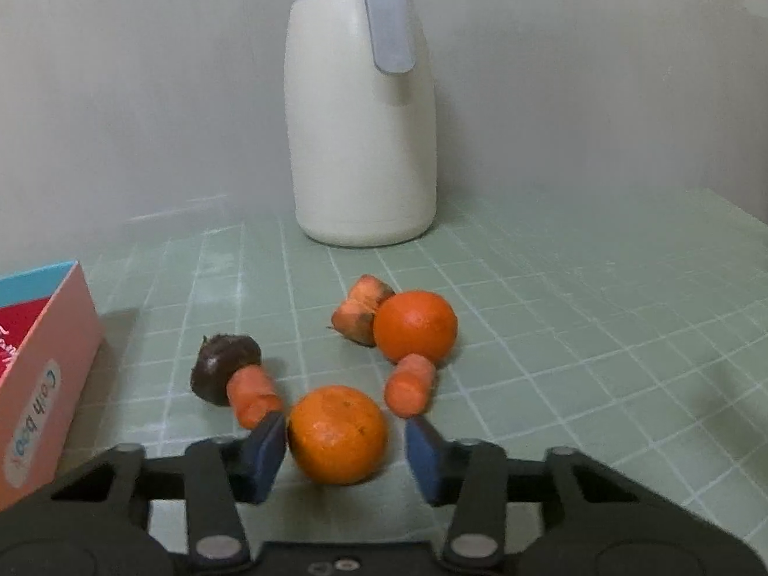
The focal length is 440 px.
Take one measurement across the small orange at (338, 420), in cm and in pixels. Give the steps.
Physical size ≈ 3.7 cm
Endpoints: (338, 385), (338, 484)
Apparent size = 484 - 385 = 99 px
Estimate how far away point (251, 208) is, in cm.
47.0
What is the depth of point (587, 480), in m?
0.082
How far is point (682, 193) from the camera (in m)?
0.515
